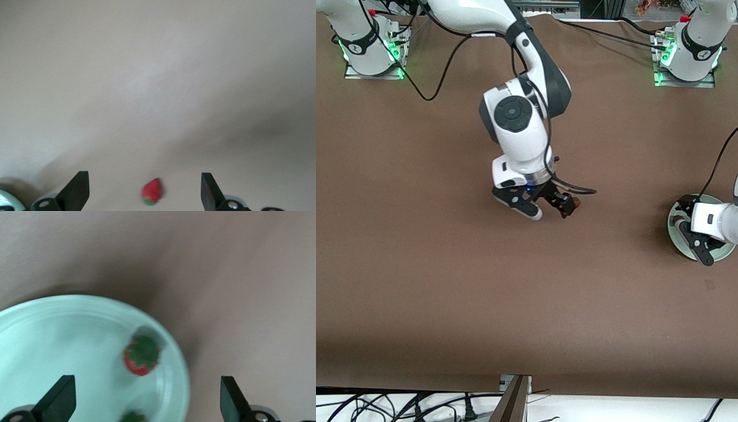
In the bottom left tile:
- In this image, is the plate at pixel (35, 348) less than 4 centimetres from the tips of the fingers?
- No.
